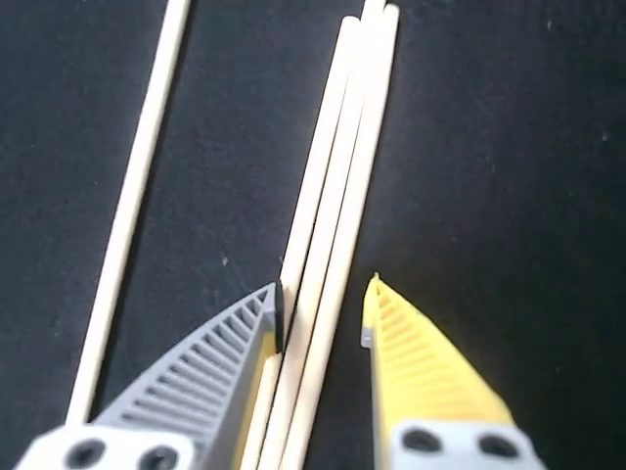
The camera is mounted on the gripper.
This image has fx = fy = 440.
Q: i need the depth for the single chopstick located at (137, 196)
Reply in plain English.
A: Measured from the camera, the single chopstick located at (137, 196) is 160 mm away.
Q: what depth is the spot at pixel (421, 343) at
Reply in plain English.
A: The spot at pixel (421, 343) is at a depth of 104 mm.
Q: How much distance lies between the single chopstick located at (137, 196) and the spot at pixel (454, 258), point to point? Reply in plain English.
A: The estimated distance from the spot at pixel (454, 258) to the single chopstick located at (137, 196) is 112 mm.
